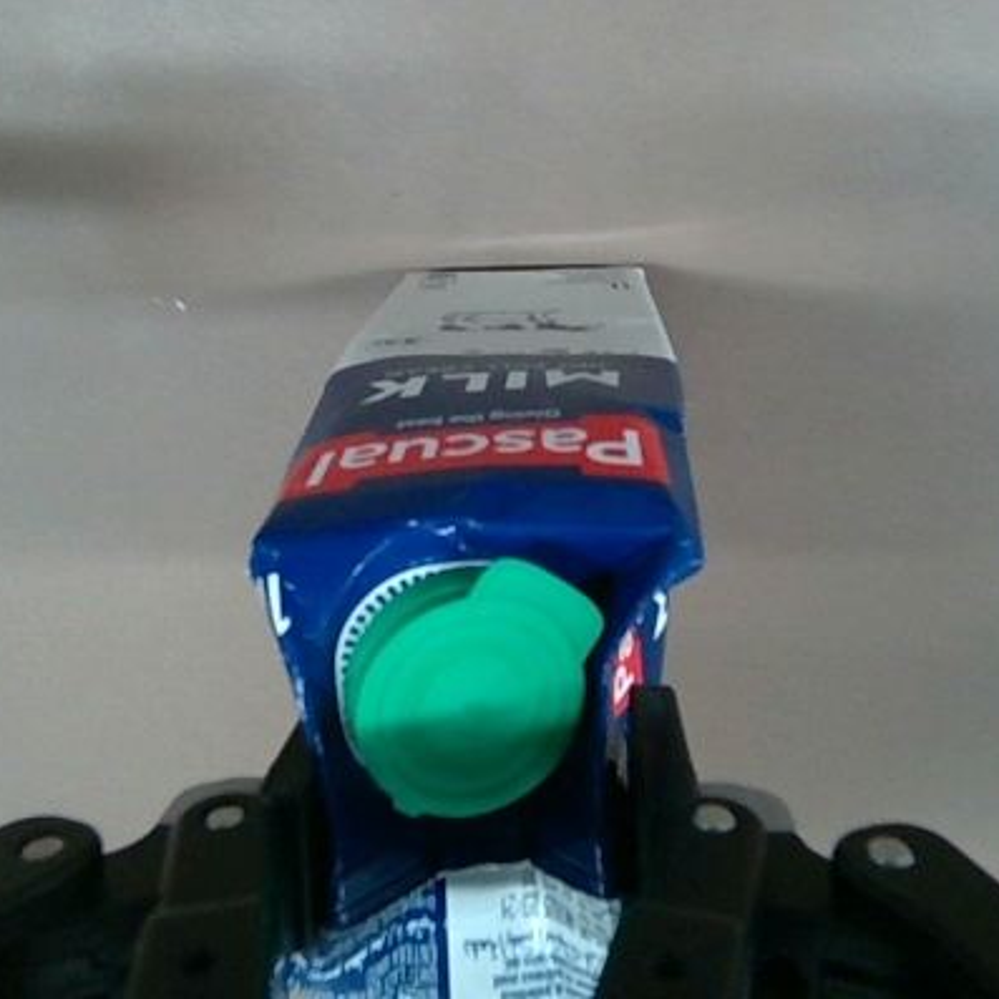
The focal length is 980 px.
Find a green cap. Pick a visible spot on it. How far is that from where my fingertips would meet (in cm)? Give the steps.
Where the fingertips would meet: at (492, 774), depth ≈ 16.4 cm
Green cap: at (479, 688), depth ≈ 12.2 cm
Forward = object depth − fingertip depth = 12.2 − 16.4 = -4.2 cm
Right of the fingertips ≈ 0.1 cm
Down from the fingertips ≈ -2.7 cm
Straight-line distance = √(forward² + right² + down²) = √((-4.2)² + 0.1² + (-2.7)²) = 5.0 cm
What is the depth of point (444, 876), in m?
0.132
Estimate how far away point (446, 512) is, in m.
0.128
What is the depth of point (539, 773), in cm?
12.5
